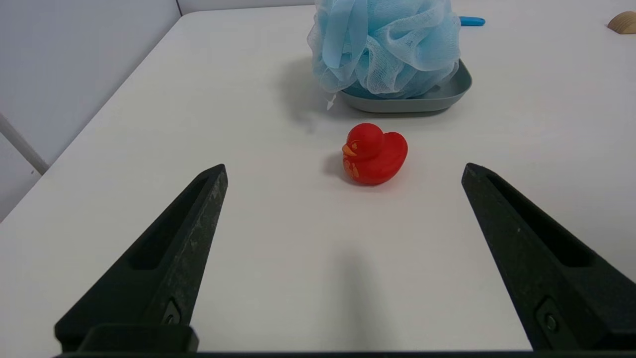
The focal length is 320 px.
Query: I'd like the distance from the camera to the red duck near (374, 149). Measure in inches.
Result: The depth of the red duck near (374, 149) is 9.1 in.
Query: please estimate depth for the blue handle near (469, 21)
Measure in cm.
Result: From the viewpoint of this photo, the blue handle near (469, 21) is 45.0 cm away.
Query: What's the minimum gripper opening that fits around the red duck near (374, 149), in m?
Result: Measured across, the red duck near (374, 149) comes to 0.044 m.
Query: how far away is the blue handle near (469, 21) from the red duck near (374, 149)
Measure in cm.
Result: The Euclidean distance from the red duck near (374, 149) to the blue handle near (469, 21) measures 34.6 cm.
